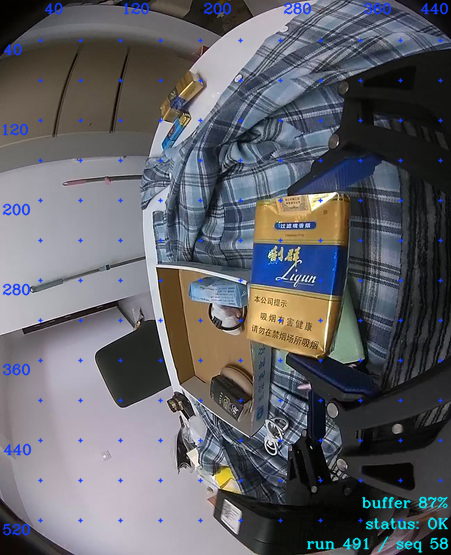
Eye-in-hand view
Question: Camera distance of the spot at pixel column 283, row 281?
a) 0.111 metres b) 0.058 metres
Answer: a)

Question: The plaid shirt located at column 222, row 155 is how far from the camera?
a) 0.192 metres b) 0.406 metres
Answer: a)

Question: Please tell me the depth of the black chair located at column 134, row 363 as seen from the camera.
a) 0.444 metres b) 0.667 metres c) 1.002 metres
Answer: c)

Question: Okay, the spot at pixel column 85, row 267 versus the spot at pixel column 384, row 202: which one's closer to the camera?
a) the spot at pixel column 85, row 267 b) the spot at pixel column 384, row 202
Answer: b)

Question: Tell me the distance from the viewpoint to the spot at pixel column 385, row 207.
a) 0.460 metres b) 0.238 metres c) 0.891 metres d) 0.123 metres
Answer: d)

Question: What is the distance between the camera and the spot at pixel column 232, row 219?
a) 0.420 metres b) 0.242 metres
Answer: b)

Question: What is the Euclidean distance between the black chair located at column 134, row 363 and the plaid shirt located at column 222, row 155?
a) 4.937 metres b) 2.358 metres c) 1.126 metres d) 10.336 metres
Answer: c)

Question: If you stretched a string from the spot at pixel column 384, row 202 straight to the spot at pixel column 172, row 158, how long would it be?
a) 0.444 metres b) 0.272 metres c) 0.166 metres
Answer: b)

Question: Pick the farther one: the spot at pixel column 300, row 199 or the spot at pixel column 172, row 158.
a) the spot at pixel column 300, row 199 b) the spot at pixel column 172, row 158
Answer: b)

